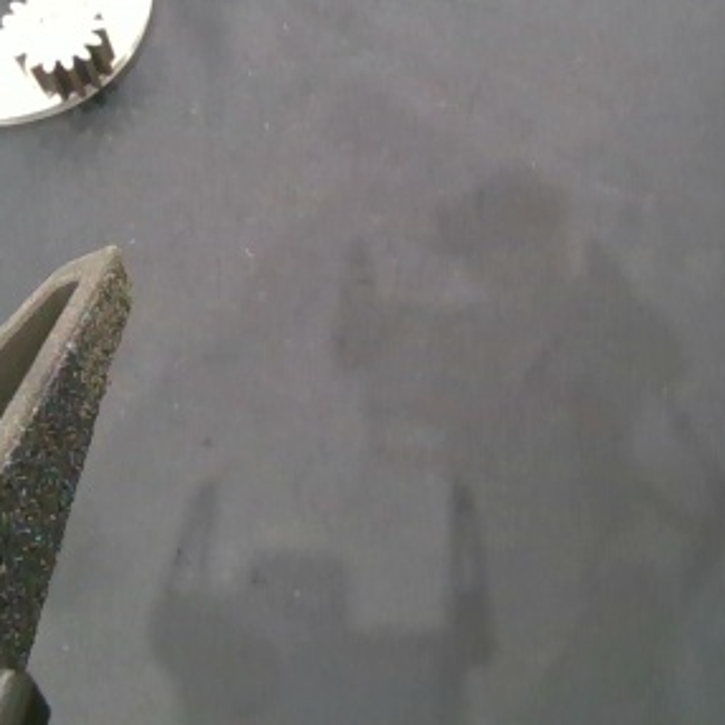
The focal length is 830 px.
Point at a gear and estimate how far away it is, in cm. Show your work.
Position in the image: (67, 51)
Opposite edges: (29, 74), (93, 10)
Span in the image = sqrt((93 - 29)**2 + (74 - 10)**2) = 91 px
Actual span ~ 3.9 cm
Distance from the camera = focal length * actual span / span in the image = 830 * 3.9 / 91 = 35.6 cm
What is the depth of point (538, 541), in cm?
33.9
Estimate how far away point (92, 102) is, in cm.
37.5
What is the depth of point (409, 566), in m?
0.33
